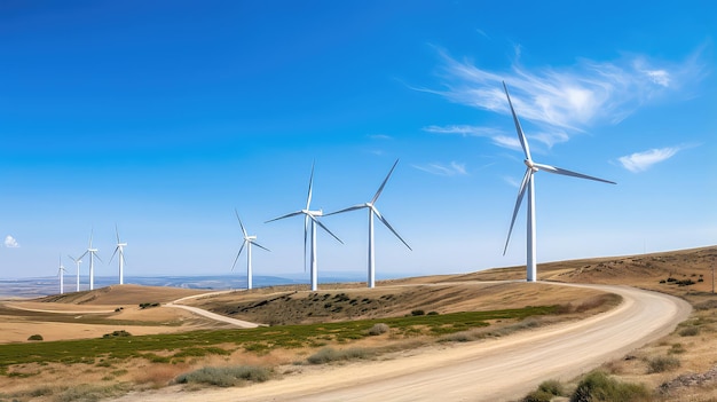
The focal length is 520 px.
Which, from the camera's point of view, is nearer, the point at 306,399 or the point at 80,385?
the point at 306,399

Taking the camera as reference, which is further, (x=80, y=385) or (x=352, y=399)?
(x=80, y=385)

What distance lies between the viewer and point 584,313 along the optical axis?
193 ft

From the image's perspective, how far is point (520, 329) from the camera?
50.1 meters

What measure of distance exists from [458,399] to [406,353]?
1673cm

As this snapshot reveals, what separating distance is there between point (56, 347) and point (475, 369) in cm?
4595

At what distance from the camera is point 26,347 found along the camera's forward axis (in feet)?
183

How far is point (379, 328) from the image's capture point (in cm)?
5597

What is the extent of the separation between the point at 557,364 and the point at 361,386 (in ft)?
41.7

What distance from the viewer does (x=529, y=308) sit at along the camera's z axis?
67.9 metres

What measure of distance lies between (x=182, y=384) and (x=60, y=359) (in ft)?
69.3

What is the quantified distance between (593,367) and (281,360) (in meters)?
23.0

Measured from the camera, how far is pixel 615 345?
3847cm

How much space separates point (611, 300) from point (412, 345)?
36523 mm

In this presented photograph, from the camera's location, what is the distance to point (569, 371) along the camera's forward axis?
2992 cm

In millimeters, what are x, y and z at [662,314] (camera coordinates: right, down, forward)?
(32143, 11986, 54656)

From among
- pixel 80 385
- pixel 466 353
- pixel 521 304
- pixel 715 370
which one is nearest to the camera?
pixel 715 370

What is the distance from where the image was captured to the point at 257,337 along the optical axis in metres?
60.2

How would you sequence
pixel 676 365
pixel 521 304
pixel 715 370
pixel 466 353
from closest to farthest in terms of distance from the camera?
pixel 715 370
pixel 676 365
pixel 466 353
pixel 521 304

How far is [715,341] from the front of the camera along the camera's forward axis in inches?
1407

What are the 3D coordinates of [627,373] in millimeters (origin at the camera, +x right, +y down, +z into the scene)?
(14017, 9026, 26984)

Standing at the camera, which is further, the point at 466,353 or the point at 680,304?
the point at 680,304

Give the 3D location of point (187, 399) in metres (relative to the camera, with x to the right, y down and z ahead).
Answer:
(-9.18, 10.62, 27.72)
